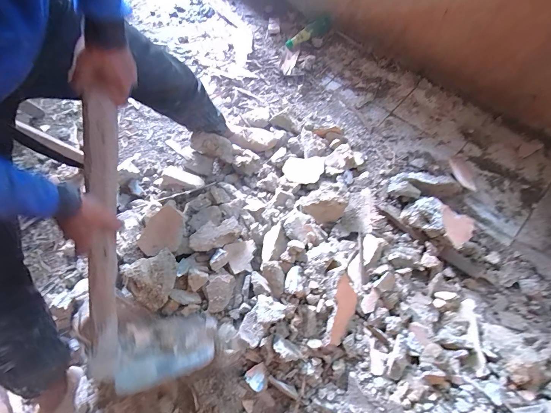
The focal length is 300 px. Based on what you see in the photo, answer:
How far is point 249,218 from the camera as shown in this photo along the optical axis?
861 mm

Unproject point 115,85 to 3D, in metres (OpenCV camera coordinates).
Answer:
(-0.263, -0.198, 0.491)

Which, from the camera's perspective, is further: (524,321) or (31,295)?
(524,321)

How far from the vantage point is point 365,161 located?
3.787 feet

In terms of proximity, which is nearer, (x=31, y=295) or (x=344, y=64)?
(x=31, y=295)

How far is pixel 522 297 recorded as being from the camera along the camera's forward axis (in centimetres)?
93.0

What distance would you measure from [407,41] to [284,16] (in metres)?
0.64

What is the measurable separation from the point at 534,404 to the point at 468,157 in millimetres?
846

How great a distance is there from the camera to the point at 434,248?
0.97m

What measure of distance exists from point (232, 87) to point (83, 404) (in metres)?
1.24

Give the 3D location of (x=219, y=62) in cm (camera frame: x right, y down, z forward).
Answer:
(-27.8, -71.0, 147.7)

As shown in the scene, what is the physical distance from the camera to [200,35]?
64.11 inches

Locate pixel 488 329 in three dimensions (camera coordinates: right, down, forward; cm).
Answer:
(58.3, 33.7, 81.6)

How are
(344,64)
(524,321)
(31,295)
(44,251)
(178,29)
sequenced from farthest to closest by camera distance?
1. (178,29)
2. (344,64)
3. (44,251)
4. (524,321)
5. (31,295)

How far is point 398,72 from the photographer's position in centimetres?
138.2

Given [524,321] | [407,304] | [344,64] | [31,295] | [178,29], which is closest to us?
[31,295]

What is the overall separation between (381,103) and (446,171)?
0.41 metres

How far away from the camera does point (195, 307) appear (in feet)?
2.40

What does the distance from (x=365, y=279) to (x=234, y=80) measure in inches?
41.93

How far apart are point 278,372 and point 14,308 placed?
57.7 cm

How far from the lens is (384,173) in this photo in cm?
113.9

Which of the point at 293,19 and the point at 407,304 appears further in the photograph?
the point at 293,19

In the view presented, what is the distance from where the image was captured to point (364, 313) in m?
0.76
